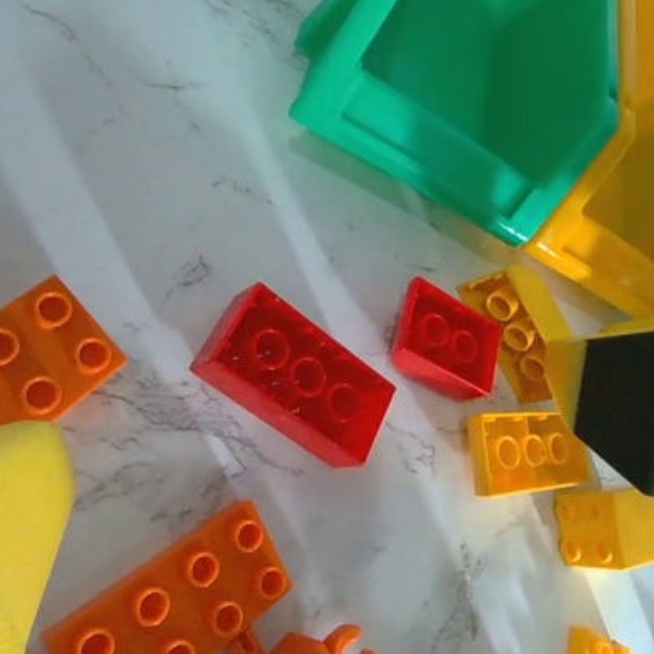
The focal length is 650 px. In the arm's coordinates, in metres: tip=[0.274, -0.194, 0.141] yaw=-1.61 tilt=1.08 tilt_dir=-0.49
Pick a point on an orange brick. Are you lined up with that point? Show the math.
Orange brick: pixel (2, 360)
Where the gripper would land if lowered straight down: (117, 489)
Gap right in the picture: about -0.040 m
Gap up in the picture: about 0.028 m
Picture right, in the arm's axes = (cos(yaw), sin(yaw)) = (cos(-1.61), sin(-1.61)) = (-0.039, -0.999)
Picture up, in the arm's axes = (-sin(yaw), cos(yaw)) = (0.999, -0.039)
Move = gap right * picture right + gap up * picture up = -0.040 * (-0.039, -0.999) + 0.028 * (0.999, -0.039) = (0.030, 0.039) m
Goal = tip + move = (0.274, -0.194) + (0.030, 0.039) = (0.304, -0.155) m
Distance to move = sqrt(0.030^2 + 0.039^2) = 0.049 m
Lined up (within 0.02 m)? 0.049 >= 0.02, so no
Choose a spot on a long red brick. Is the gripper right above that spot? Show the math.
Long red brick: pixel (293, 373)
Where the gripper would land if lowered straight down: (117, 489)
Gap right in the picture: about 0.043 m
Gap up in the picture: about 0.038 m
Picture right, in the arm's axes = (cos(yaw), sin(yaw)) = (cos(-1.61), sin(-1.61)) = (-0.039, -0.999)
Picture up, in the arm's axes = (-sin(yaw), cos(yaw)) = (0.999, -0.039)
Move = gap right * picture right + gap up * picture up = 0.043 * (-0.039, -0.999) + 0.038 * (0.999, -0.039) = (0.036, -0.044) m
Goal = tip + move = (0.274, -0.194) + (0.036, -0.044) = (0.310, -0.238) m
Distance to move = sqrt(0.036^2 + (-0.044)^2) = 0.057 m
Lined up (within 0.02 m)? 0.057 >= 0.02, so no
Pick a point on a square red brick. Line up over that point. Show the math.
Square red brick: pixel (446, 338)
Where the gripper would land if lowered straight down: (117, 489)
Gap right in the picture: about 0.108 m
Gap up in the picture: about 0.060 m
Picture right, in the arm's axes = (cos(yaw), sin(yaw)) = (cos(-1.61), sin(-1.61)) = (-0.039, -0.999)
Picture up, in the arm's axes = (-sin(yaw), cos(yaw)) = (0.999, -0.039)
Move = gap right * picture right + gap up * picture up = 0.108 * (-0.039, -0.999) + 0.060 * (0.999, -0.039) = (0.056, -0.110) m
Goal = tip + move = (0.274, -0.194) + (0.056, -0.110) = (0.330, -0.304) m
Distance to move = sqrt(0.056^2 + (-0.110)^2) = 0.123 m
Already lined up (within 0.02 m)? 0.123 >= 0.02, so no
